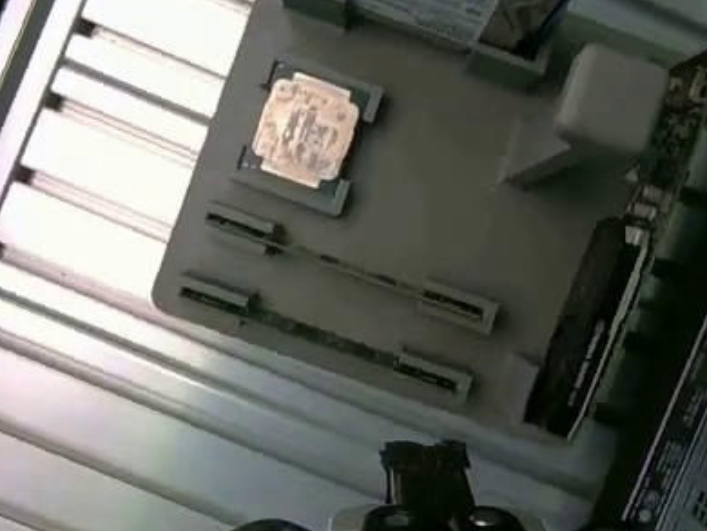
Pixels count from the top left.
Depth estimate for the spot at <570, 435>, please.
about 11.1 in
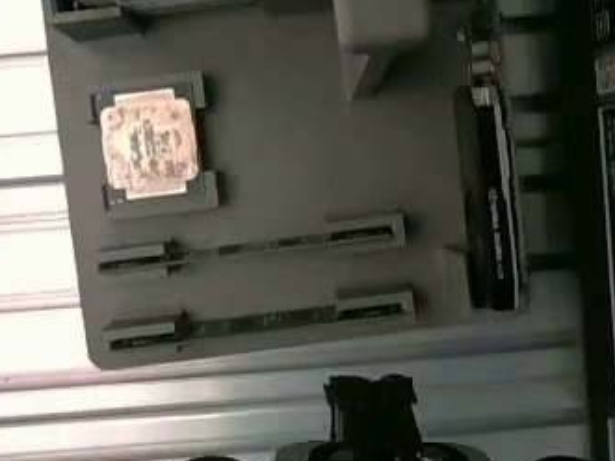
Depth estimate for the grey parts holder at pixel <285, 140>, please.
about 13.8 in
